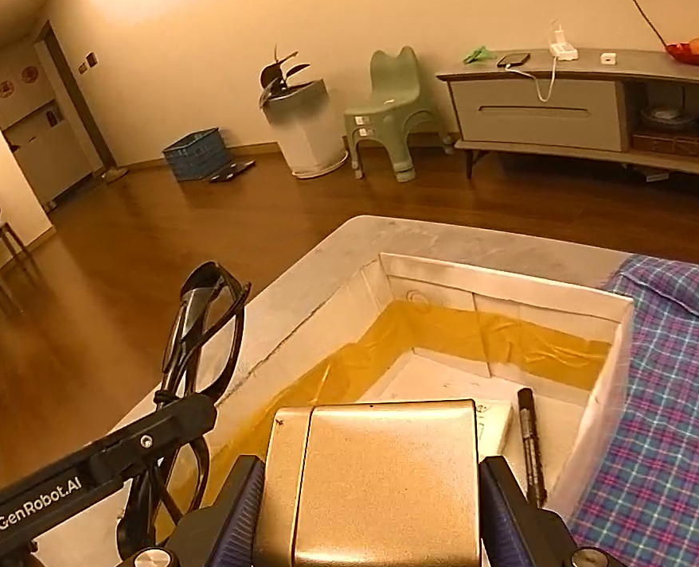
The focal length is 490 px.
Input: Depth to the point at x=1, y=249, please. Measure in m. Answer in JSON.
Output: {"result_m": 3.41}
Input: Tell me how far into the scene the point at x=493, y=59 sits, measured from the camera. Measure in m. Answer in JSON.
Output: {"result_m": 1.58}
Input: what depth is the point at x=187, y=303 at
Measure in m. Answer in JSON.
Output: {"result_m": 0.22}
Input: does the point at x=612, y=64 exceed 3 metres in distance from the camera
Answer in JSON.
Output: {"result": false}
